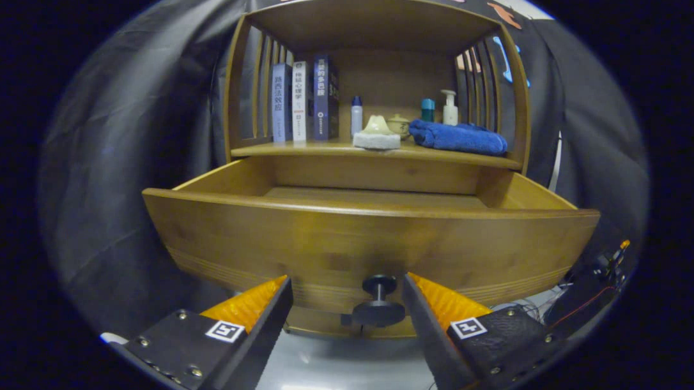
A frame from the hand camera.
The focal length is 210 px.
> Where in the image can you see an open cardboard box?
not found
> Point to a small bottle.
x=357, y=115
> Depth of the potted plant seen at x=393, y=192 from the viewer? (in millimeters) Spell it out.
not in the image
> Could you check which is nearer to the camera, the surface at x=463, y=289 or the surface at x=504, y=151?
the surface at x=463, y=289
